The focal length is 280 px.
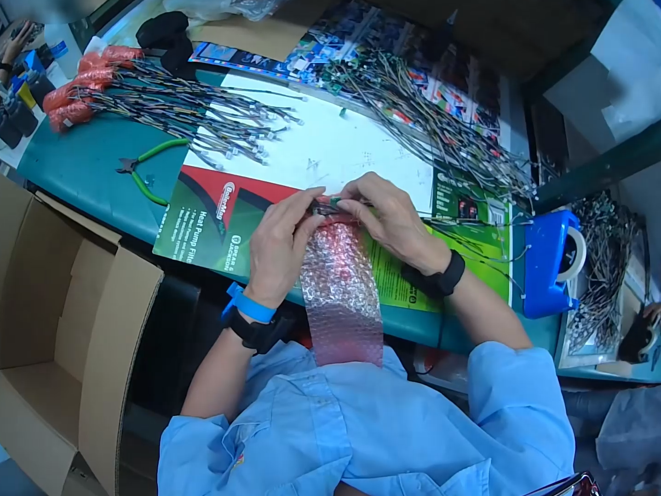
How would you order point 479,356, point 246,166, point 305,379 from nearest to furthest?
point 479,356
point 305,379
point 246,166

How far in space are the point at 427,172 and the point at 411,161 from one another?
0.032 metres

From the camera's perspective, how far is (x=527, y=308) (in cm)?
43.7

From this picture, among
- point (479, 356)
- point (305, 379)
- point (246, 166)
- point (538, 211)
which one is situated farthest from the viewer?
point (538, 211)

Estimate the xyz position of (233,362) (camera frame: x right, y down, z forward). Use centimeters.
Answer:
(-11.4, 13.5, 30.0)

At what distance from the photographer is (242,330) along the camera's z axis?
30.6cm

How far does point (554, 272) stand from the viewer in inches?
15.79

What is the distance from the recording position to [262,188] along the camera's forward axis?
383 mm

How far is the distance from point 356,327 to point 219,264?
0.662 ft

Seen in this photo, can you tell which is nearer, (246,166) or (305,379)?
(305,379)

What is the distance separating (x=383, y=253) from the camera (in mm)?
401

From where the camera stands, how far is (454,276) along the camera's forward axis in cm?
31.1

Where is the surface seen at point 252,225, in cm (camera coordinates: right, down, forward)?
(-10.5, -2.9, 36.8)

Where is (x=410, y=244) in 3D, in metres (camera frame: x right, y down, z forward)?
(0.091, -0.004, 0.313)

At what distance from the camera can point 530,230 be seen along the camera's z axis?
18.45 inches

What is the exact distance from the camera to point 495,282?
1.427 feet

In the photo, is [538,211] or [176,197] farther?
[538,211]

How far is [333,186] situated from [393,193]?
120mm

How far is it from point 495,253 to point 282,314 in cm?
38.0

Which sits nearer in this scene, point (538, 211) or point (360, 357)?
point (360, 357)

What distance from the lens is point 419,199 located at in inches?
17.19

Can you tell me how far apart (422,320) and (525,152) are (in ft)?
1.475

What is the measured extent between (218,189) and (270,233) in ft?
0.410
